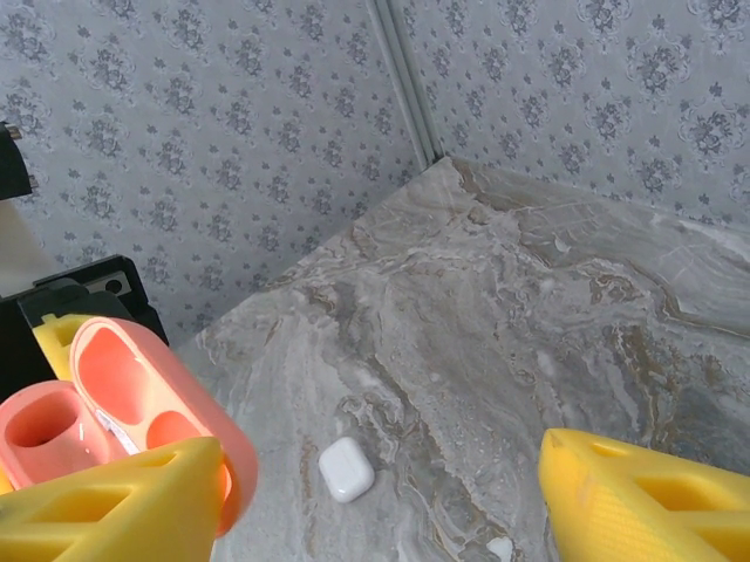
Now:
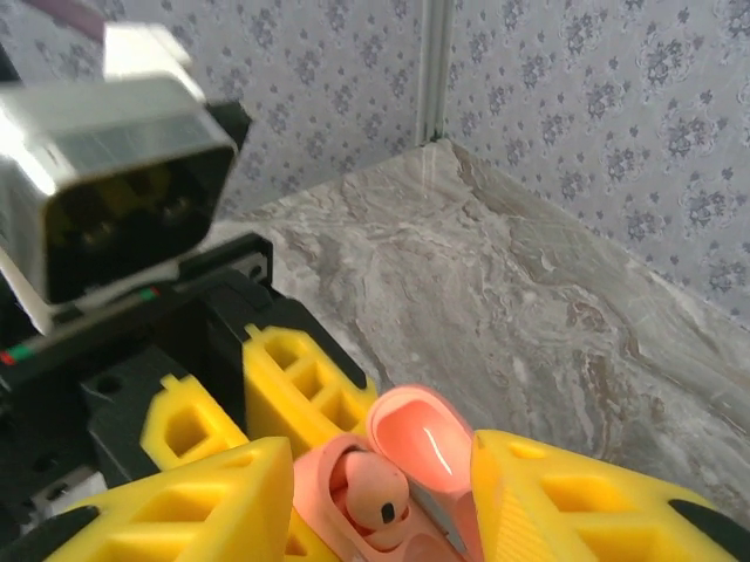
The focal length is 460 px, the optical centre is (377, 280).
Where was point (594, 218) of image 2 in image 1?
[607, 183]
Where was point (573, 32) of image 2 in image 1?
[512, 14]
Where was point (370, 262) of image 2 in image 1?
[384, 295]
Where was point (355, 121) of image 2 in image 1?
[353, 169]
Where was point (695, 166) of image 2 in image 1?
[680, 95]
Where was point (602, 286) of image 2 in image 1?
[627, 251]
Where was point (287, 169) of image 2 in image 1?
[303, 231]
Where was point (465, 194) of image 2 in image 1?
[469, 203]
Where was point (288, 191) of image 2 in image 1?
[309, 251]
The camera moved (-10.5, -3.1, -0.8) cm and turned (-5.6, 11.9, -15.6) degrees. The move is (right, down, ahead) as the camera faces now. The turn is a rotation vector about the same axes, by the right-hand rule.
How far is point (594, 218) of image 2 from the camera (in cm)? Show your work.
Same point in image 1: (607, 183)
Lens distortion: small
With the camera's turn undone = (607, 183) rotated by (5.6, -11.9, 15.6) degrees = (523, 195)
Disparity in x = 523 - 594 = -71 px
Pixels from centre = 523 - 377 = 146 px
Depth = (focal length · move right - pixels from centre · move ahead) / disparity = (460 · (-10.5) - 146 · (-0.8)) / (-71) = (-4830 - (-116.8)) / (-71) = -4713.2 / (-71) = 66.4 cm
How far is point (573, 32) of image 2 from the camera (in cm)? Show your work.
Same point in image 1: (512, 14)
Lens distortion: small
With the camera's turn undone = (512, 14) rotated by (5.6, -11.9, 15.6) degrees = (490, 2)
Disparity in x = 490 - 573 = -83 px
Pixels from centre = 490 - 377 = 113 px
Depth = (focal length · move right - pixels from centre · move ahead) / disparity = (460 · (-10.5) - 113 · (-0.8)) / (-83) = (-4830 - (-90.4)) / (-83) = -4739.6 / (-83) = 57.1 cm
